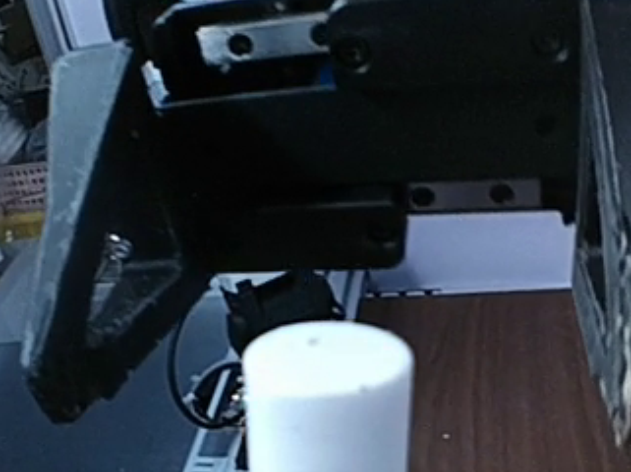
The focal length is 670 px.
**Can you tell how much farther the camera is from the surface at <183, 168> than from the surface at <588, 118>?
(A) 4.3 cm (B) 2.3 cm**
A

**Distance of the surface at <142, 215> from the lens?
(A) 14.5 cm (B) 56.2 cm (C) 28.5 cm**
A

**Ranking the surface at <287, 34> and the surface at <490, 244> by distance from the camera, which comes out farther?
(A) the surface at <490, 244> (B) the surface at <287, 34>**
A

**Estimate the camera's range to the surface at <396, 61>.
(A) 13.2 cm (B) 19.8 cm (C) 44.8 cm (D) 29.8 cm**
A

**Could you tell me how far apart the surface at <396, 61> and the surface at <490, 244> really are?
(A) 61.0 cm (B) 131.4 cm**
A

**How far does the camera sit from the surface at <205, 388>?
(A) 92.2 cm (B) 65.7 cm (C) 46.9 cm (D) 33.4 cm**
B

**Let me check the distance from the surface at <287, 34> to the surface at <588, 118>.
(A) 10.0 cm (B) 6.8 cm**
B

